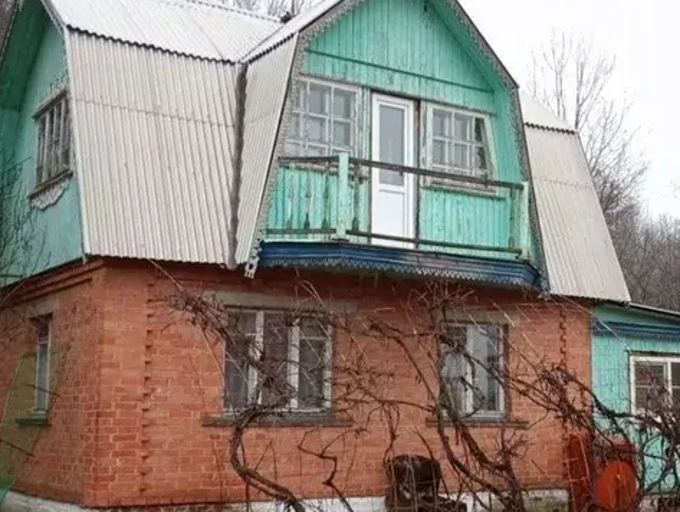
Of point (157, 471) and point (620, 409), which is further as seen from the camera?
point (620, 409)

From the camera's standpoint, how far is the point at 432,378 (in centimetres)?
1327

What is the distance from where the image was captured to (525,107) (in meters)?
15.8

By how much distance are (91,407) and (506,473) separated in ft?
14.8

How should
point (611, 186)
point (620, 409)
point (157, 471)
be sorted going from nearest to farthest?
point (157, 471)
point (620, 409)
point (611, 186)

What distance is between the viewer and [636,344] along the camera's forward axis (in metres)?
15.1

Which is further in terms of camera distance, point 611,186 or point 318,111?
point 611,186

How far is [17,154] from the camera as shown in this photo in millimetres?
15043

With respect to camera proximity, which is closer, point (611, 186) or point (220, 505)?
point (220, 505)

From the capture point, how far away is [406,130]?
13520 mm

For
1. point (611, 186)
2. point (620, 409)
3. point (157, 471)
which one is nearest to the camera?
point (157, 471)

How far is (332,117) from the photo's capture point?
13.0 m

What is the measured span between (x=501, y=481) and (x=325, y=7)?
614cm

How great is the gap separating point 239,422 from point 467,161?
613cm

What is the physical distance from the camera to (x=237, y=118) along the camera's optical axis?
1302 centimetres

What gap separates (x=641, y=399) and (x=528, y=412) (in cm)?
210

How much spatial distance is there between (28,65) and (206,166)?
4.17 m

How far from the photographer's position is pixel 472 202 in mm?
13271

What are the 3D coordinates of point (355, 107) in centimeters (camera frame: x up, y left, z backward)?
(184, -21, -1318)

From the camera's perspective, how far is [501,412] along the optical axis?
13637 mm

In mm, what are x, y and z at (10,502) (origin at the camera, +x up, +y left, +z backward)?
(-3113, 4116, -13746)

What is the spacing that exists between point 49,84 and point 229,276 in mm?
4044

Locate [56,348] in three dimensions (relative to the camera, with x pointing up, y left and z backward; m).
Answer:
(-1.09, 3.27, -12.72)
